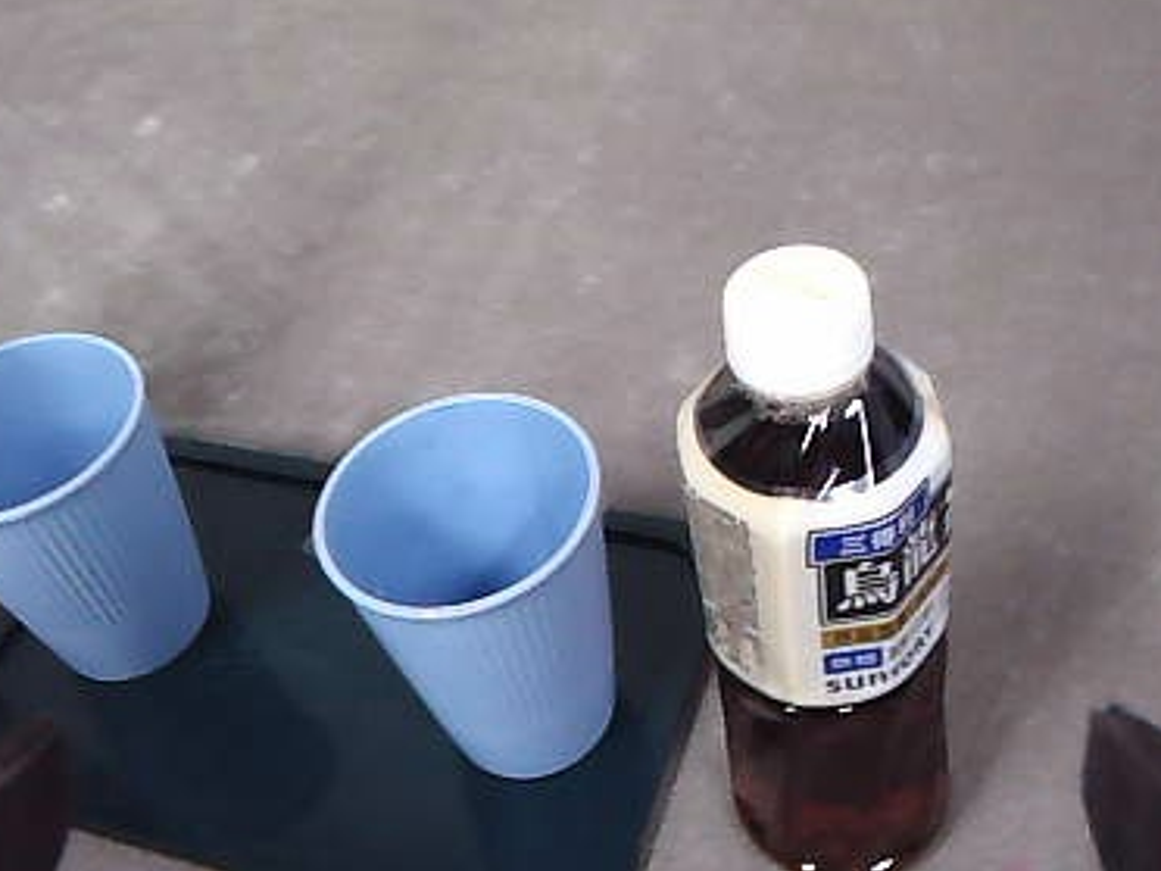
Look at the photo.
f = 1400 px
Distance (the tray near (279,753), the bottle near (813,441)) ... 255 millimeters.
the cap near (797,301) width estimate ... 31 millimeters.
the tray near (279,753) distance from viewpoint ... 474 millimeters.
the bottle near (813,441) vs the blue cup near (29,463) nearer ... The bottle.
